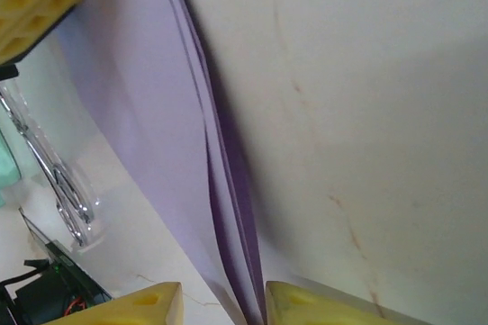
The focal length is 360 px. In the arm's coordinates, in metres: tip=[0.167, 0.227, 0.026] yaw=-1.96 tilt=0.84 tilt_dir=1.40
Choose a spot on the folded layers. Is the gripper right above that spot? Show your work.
Folded layers: pixel (149, 110)
Spot straight below the gripper: (238, 287)
Offset right in the picture ≈ -0.049 m
Offset up in the picture ≈ 0.033 m
Picture right, in the arm's axes = (cos(yaw), sin(yaw)) = (cos(-1.96), sin(-1.96)) = (-0.379, -0.925)
Picture up, in the arm's axes = (-sin(yaw), cos(yaw)) = (0.925, -0.379)
Move = offset right × picture right + offset up × picture up = -0.049 × (-0.379, -0.925) + 0.033 × (0.925, -0.379) = (0.049, 0.033) m
New position = tip + move = (0.167, 0.227) + (0.049, 0.033) = (0.216, 0.260) m
Distance to move = √(0.049² + 0.033²) = 0.059 m
Lined up (within 0.02 m)? 0.059 ≥ 0.02, so no
